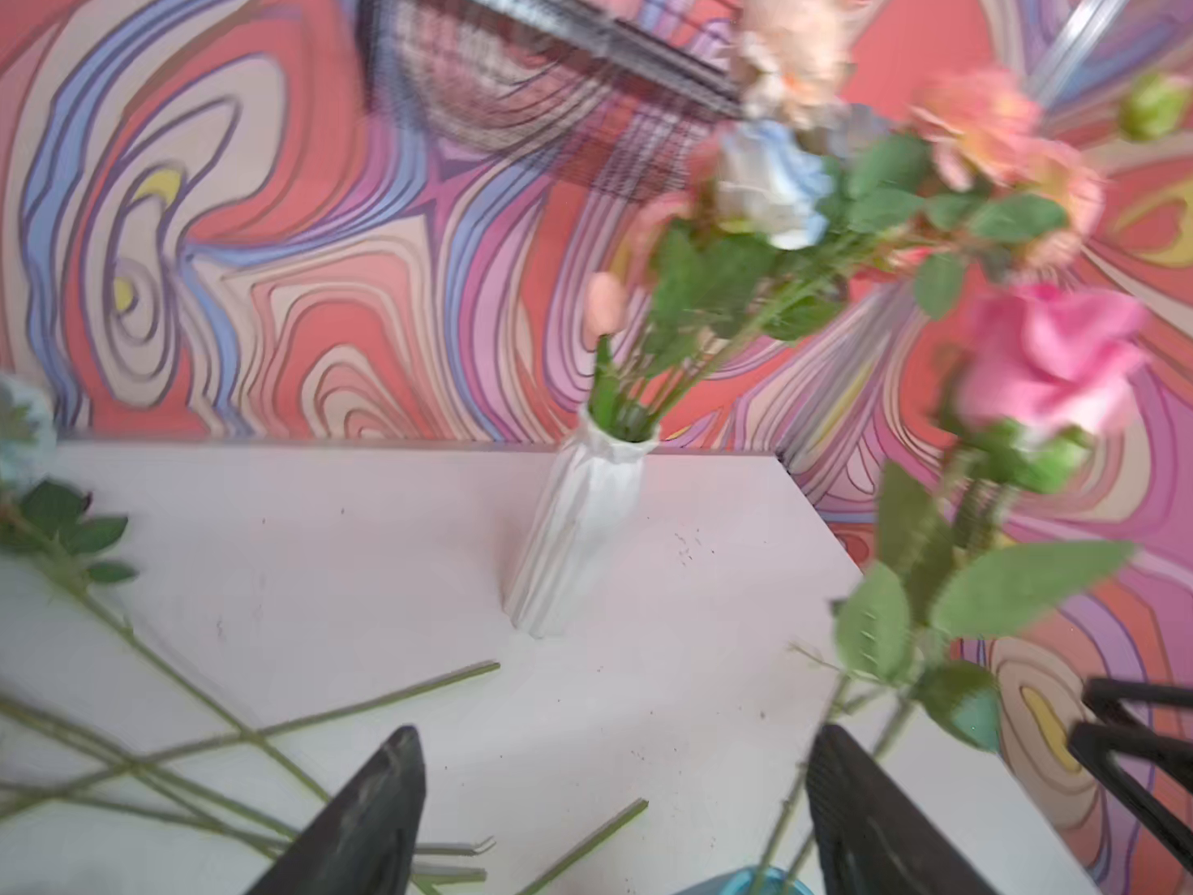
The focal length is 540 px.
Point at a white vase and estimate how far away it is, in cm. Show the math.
Location: (589, 501)
Opposite edges: (536, 511), (612, 542)
Size in pixels = √((612 - 536)² + (542 - 511)²) = 82 px
True size ≈ 7.0 cm
Distance from the camera = focal length × true size / size in pixels = 540 × 7.0 / 82 = 46.1 cm
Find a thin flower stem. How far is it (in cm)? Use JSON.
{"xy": [632, 811], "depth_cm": 45.6}
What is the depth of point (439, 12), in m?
0.45
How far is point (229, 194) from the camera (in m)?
0.47
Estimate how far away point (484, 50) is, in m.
0.47
